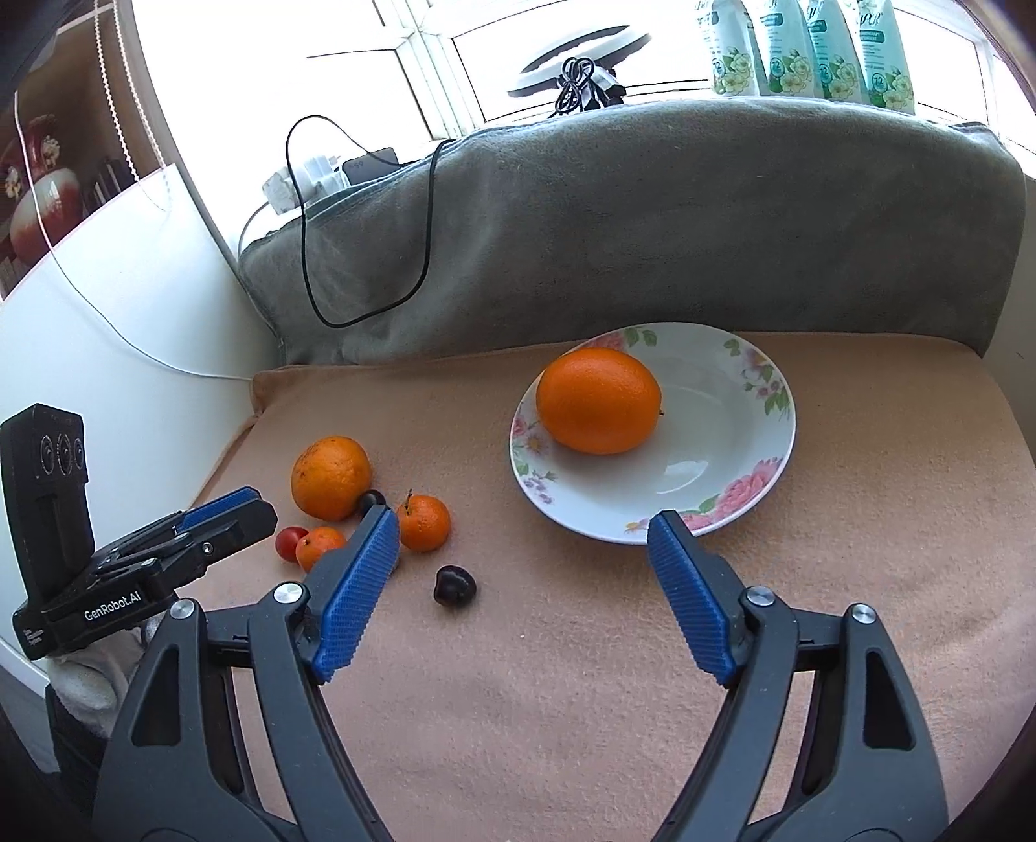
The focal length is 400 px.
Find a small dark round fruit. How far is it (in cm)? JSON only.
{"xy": [454, 586], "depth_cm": 20.4}
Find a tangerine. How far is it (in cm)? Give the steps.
Location: (599, 399)
Edge pixels: (536, 401), (661, 401)
Span in pixels = 661 - 536 = 125 px
Real span: about 7.5 cm
Depth = focal length * real span / span in pixels = 400 * 7.5 / 125 = 24.0 cm
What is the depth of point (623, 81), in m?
0.694
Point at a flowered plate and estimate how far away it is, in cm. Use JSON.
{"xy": [717, 448], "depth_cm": 22.0}
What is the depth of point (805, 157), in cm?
16.0
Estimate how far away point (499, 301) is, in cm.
30.4
